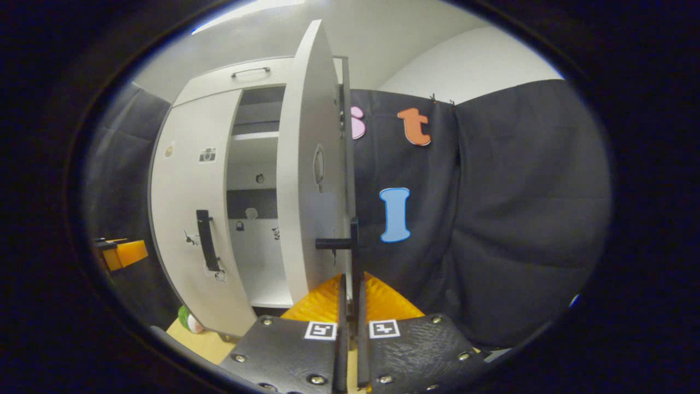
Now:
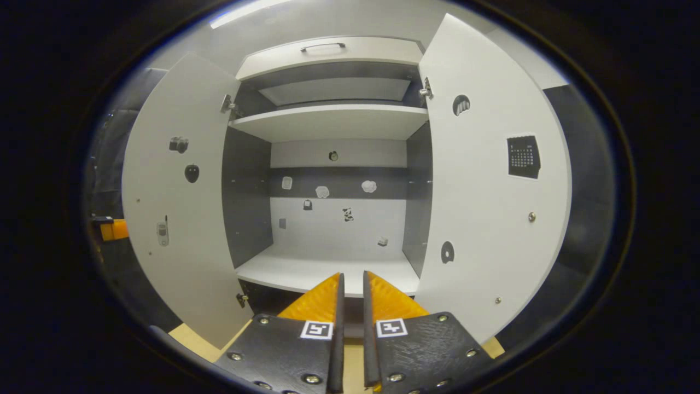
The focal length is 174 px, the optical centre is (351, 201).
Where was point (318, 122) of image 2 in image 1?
[239, 148]
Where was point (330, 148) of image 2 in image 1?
[257, 170]
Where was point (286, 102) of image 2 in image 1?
hidden
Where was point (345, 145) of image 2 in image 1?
[270, 167]
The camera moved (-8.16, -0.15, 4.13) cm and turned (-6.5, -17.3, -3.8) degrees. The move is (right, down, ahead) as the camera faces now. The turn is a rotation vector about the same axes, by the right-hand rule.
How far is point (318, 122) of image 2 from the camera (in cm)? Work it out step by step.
Same point in image 1: (239, 148)
Lens distortion: too large to triangulate
Estimated depth ≈ 39.5 cm
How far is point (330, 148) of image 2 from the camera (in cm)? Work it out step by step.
Same point in image 1: (257, 170)
Lens distortion: too large to triangulate
Estimated depth ≈ 58.3 cm
